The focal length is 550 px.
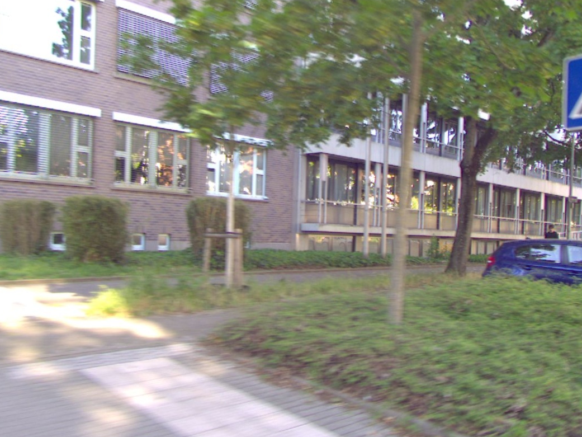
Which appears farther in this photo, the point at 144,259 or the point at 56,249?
the point at 56,249

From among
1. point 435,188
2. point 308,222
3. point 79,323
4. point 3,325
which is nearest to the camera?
point 3,325

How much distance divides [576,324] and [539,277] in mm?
5354

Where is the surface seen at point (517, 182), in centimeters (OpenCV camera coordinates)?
(1431, -217, 3601)

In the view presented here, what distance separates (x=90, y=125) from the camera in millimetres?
17543

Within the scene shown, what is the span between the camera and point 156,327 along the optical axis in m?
7.00

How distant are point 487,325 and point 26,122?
14.7 m

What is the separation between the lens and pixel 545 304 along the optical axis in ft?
22.6

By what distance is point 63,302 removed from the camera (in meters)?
8.47

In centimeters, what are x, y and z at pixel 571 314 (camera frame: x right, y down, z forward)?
(318, 106, 643)

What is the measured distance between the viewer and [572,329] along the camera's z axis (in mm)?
5892

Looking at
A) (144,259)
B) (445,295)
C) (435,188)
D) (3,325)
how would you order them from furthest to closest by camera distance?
(435,188), (144,259), (445,295), (3,325)

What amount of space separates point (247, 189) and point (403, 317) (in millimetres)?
16768

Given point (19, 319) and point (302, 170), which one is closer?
point (19, 319)

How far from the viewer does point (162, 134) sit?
1951cm

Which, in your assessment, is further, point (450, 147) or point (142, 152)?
point (450, 147)

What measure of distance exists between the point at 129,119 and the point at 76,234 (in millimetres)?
6891

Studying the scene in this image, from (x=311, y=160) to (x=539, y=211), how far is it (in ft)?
79.0

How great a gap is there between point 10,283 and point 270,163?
45.4 ft

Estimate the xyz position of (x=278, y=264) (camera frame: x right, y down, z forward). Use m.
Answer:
(-0.35, 1.25, 15.58)

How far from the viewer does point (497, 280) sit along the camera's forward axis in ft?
32.1

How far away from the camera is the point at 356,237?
26871 millimetres

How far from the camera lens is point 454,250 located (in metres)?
15.5
